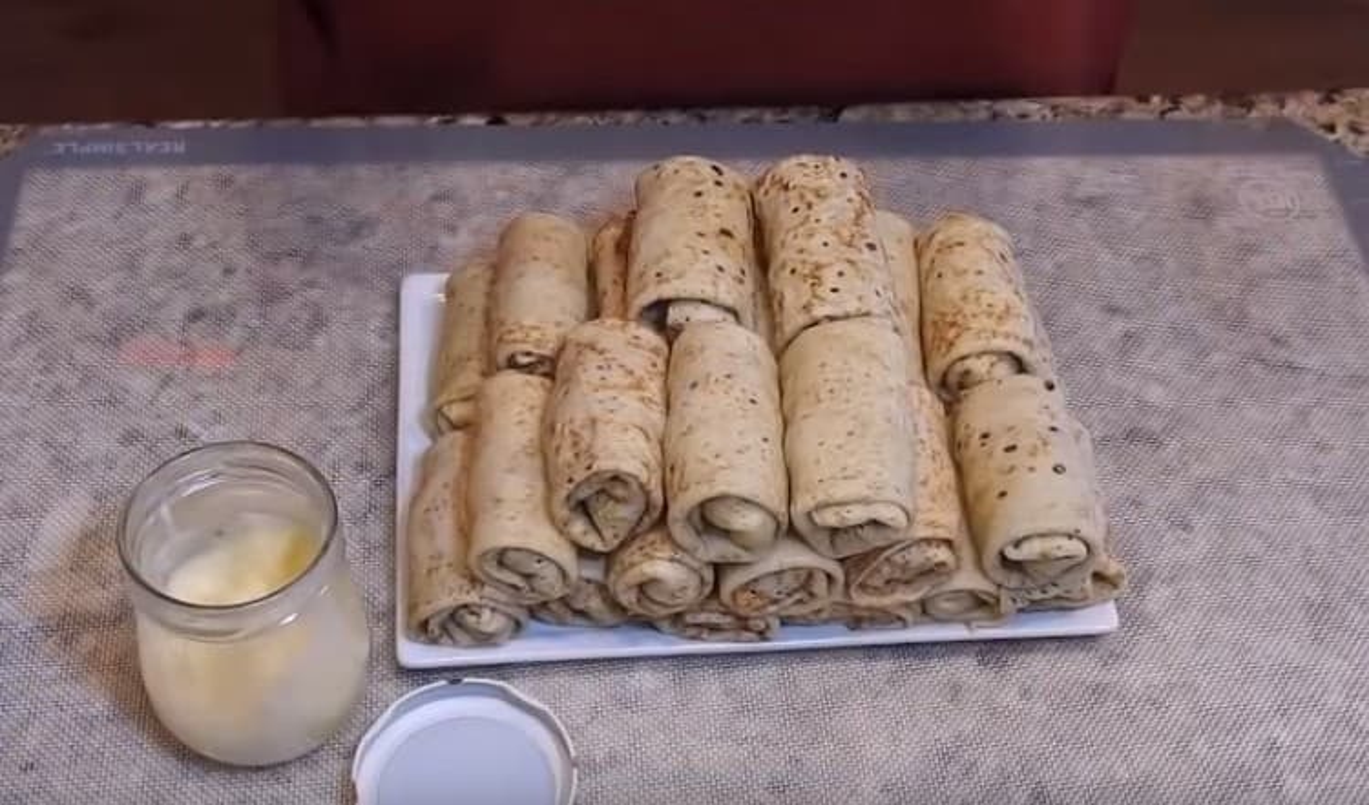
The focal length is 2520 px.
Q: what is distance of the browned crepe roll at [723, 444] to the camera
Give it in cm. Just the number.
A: 81.7
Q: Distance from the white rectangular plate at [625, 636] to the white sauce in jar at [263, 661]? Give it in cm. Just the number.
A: 13.2
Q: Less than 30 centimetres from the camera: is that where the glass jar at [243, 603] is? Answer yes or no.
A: no
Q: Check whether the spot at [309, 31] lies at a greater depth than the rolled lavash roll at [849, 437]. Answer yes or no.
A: yes
